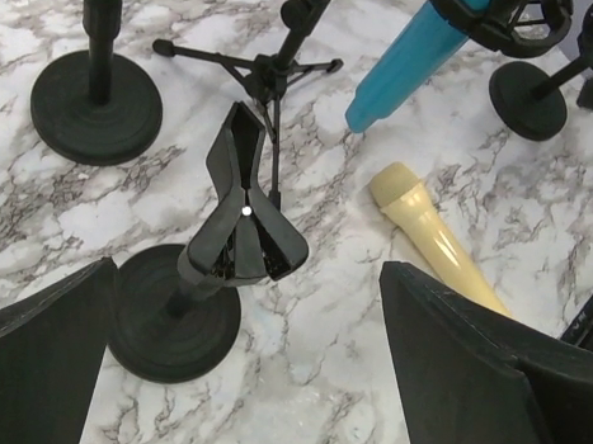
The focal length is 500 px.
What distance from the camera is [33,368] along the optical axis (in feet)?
0.31

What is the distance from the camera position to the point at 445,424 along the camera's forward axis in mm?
102

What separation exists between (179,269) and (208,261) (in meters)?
0.01

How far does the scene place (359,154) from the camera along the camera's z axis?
20.53 inches

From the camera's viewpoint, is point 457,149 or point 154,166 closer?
point 154,166

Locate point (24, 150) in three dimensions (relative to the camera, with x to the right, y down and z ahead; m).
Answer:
(-0.224, -0.059, 0.397)

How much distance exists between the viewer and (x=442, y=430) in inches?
4.08

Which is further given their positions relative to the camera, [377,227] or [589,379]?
[377,227]

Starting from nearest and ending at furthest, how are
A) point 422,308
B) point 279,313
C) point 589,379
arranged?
point 589,379
point 422,308
point 279,313

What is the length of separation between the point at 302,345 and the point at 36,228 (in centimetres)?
23.9

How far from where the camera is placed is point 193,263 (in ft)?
0.62

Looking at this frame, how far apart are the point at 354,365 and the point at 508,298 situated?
7.76 inches

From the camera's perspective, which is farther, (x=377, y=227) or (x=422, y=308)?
(x=377, y=227)

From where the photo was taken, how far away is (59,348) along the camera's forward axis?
0.349 ft

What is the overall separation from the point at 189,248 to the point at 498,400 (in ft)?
0.44

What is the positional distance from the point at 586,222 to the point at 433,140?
0.22 metres

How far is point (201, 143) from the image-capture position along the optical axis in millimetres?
458

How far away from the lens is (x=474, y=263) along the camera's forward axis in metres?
0.49

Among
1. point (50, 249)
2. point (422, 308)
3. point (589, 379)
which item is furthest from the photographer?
point (50, 249)

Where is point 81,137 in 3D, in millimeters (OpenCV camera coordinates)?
(-178, -70, 403)

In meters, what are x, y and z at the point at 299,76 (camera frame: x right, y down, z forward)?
(0.002, -0.153, 0.522)

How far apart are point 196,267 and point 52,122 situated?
0.28 meters

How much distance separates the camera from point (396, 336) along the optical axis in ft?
0.45
